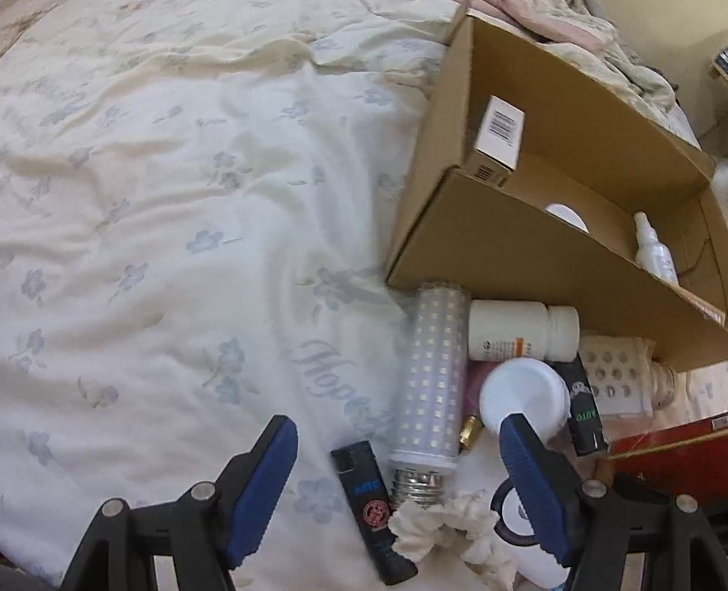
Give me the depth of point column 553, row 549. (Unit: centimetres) Looks like 5.5 cm.
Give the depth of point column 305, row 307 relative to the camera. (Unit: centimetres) I'd say 17.9 cm.
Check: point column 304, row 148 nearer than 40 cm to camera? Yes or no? yes
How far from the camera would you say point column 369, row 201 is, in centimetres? Around 20.6 cm.
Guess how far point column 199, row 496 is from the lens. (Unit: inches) 2.6 in or so.
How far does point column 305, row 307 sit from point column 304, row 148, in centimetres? Looks like 11.4 cm.
